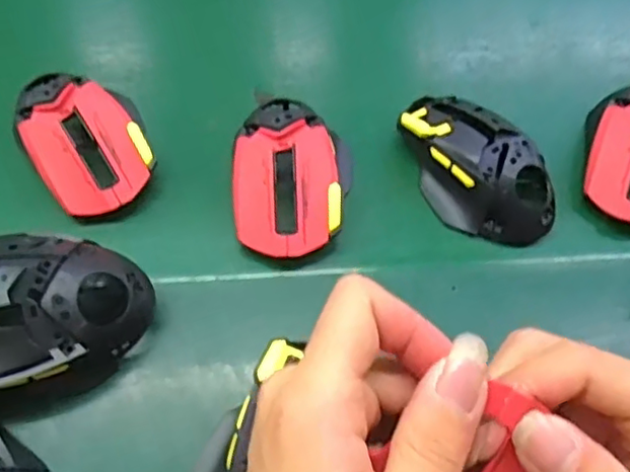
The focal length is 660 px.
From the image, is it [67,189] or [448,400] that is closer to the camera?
[448,400]

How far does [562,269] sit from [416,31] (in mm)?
906

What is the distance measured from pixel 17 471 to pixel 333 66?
3.563 feet

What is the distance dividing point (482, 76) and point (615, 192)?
0.856 metres

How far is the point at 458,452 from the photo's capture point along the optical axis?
18.8 cm

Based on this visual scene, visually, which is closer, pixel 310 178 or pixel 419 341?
pixel 419 341

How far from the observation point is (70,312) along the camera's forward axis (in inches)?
12.24

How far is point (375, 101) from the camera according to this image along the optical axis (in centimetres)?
131.2

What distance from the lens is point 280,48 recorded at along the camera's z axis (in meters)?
1.271

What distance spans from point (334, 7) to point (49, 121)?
94.1 cm

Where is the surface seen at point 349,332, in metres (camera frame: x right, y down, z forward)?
(0.010, 0.028, 0.194)

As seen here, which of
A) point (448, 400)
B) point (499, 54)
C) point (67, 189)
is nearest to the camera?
point (448, 400)

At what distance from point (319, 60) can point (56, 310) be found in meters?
1.047

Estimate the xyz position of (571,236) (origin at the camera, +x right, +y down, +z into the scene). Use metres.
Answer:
(0.162, 0.000, 0.421)

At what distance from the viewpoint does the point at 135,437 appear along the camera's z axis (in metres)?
0.334

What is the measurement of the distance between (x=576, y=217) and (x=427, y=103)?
4.75 inches

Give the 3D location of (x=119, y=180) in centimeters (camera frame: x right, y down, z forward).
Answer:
(-11.6, -3.3, 39.1)

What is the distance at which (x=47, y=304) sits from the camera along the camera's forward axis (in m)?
0.307

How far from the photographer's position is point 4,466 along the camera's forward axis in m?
0.301

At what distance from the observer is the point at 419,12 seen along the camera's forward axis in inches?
47.59

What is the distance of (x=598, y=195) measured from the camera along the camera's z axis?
0.415m

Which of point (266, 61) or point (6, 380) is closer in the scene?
point (6, 380)

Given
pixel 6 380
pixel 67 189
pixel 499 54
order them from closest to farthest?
pixel 6 380
pixel 67 189
pixel 499 54
